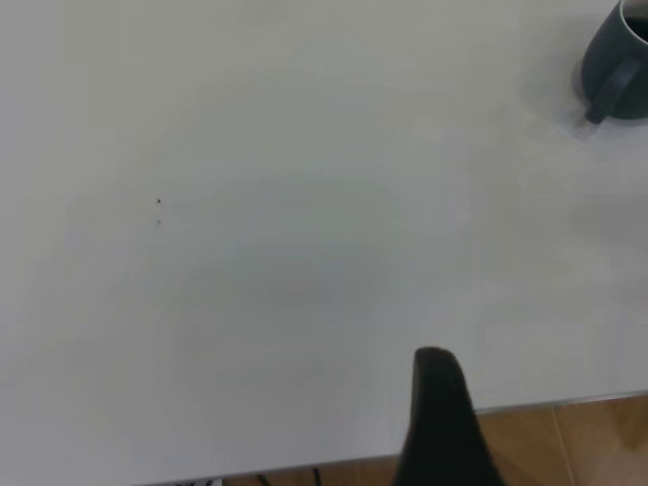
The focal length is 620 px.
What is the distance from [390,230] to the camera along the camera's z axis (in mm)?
533

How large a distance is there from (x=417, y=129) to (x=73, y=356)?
355 mm

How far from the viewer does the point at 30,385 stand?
47.9cm

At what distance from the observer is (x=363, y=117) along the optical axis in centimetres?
58.4

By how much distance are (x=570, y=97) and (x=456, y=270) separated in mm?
217

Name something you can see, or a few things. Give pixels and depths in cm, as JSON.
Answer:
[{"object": "cup", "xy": [618, 51], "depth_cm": 52.3}]

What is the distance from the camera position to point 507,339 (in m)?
0.49

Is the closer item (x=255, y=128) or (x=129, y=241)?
(x=129, y=241)

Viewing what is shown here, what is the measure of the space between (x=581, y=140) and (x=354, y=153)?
20.7cm

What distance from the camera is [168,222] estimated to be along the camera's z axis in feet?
1.76

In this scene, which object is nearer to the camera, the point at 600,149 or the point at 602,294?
the point at 602,294

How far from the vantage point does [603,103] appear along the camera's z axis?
1.811 ft

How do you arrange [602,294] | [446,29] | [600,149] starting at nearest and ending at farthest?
1. [602,294]
2. [600,149]
3. [446,29]

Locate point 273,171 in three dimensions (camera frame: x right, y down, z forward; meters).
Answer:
(-0.051, -0.071, 0.559)

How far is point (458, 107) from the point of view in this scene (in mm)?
588

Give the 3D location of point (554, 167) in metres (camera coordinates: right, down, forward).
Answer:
(0.200, -0.074, 0.559)

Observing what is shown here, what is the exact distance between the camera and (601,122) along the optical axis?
568 millimetres

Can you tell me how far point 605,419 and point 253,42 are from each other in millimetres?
1122
